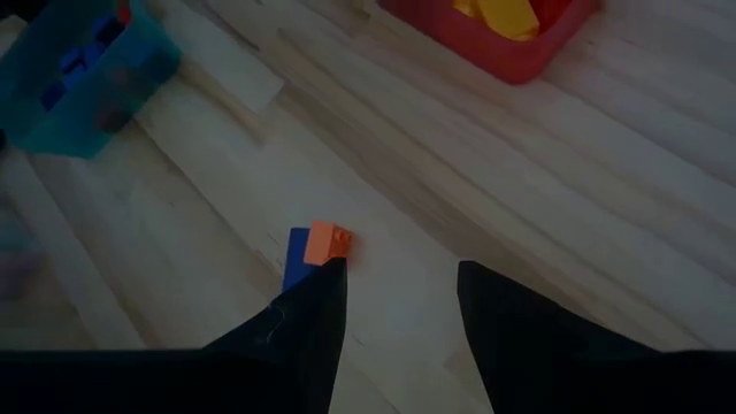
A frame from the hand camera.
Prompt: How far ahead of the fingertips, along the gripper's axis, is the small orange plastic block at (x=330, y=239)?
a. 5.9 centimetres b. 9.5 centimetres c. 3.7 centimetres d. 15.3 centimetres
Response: d.

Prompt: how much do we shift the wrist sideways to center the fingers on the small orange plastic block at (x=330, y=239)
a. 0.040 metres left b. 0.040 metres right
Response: a.

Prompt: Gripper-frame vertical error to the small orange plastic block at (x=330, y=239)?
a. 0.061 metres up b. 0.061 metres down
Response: b.

